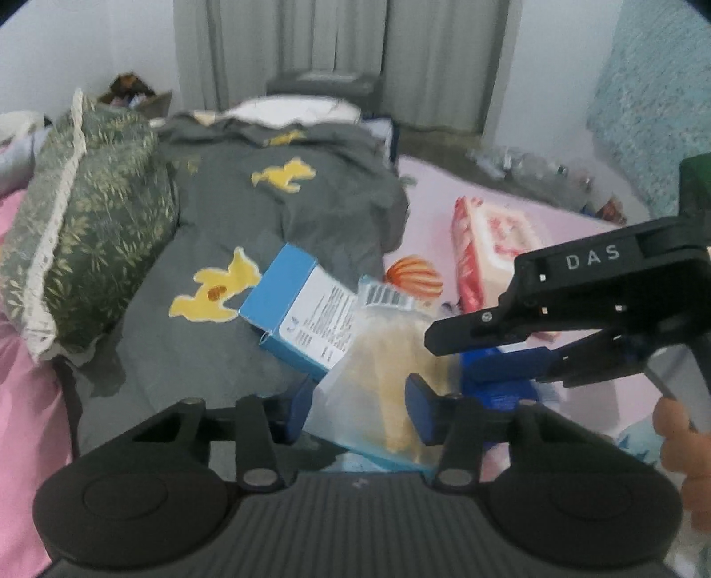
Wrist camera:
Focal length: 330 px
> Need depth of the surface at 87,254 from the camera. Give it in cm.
21 cm
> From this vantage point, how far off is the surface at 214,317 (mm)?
213 mm
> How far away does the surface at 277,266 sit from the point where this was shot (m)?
0.22 m
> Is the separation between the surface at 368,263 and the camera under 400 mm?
Yes
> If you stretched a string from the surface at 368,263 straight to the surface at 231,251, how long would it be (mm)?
124 mm
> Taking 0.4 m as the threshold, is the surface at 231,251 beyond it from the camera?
No
